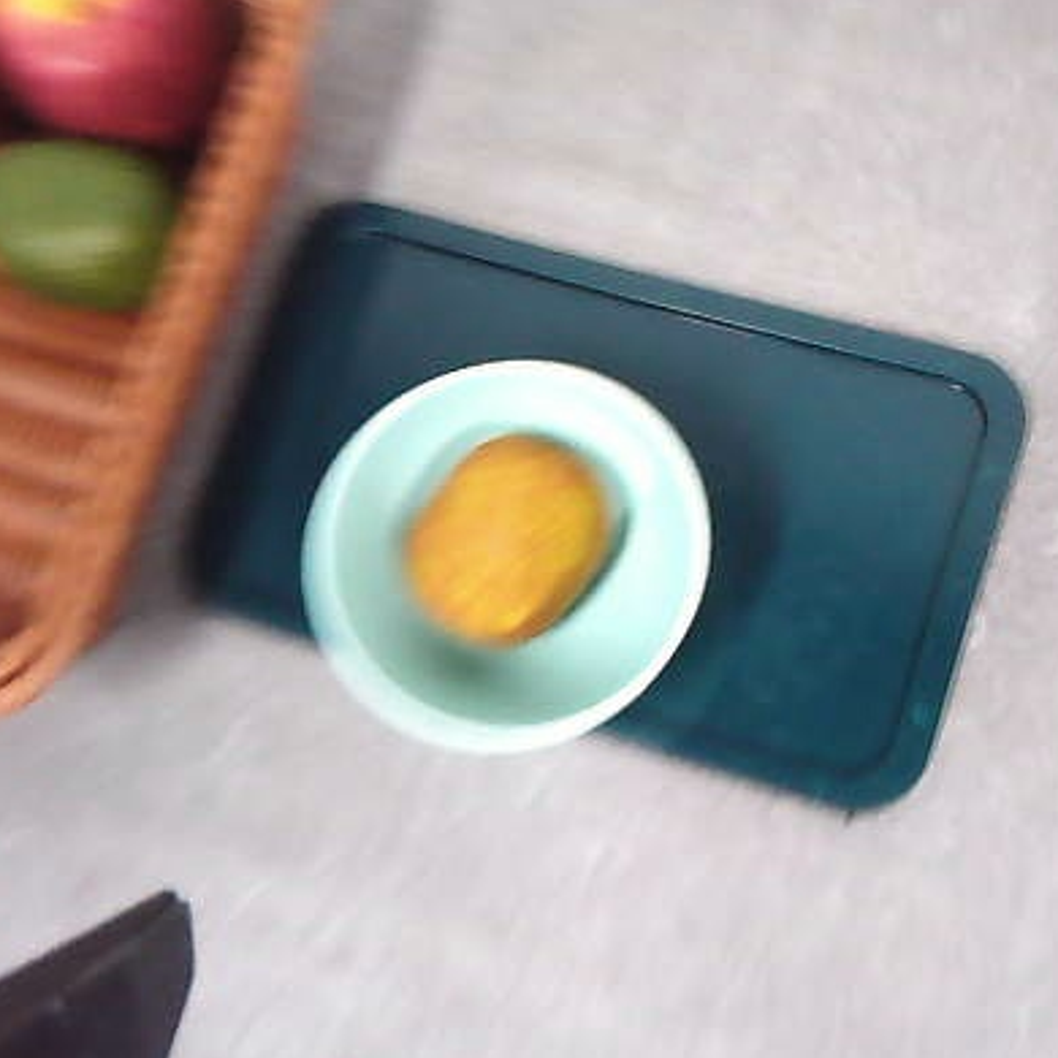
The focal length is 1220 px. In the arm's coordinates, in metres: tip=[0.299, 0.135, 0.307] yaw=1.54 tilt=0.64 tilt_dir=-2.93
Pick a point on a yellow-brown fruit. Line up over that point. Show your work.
Yellow-brown fruit: pixel (71, 223)
Spot straight below the gripper: (790, 941)
Gap right in the picture ~ -0.224 m
Gap up in the picture ~ 0.225 m
Picture right, in the arm's axes = (cos(yaw), sin(yaw)) = (cos(1.54), sin(1.54)) = (0.031, 1.000)
Picture up, in the arm's axes = (-sin(yaw), cos(yaw)) = (-1.000, 0.031)
Move = gap right * picture right + gap up * picture up = -0.224 * (0.031, 1.000) + 0.225 * (-1.000, 0.031) = (-0.232, -0.217) m
Goal = tip + move = (0.299, 0.135) + (-0.232, -0.217) = (0.067, -0.082) m
Length of the move = sqrt((-0.232)**2 + (-0.217)**2) = 0.318 m
Lined up to begin with (within 0.02 m)? 0.318 >= 0.02, so no
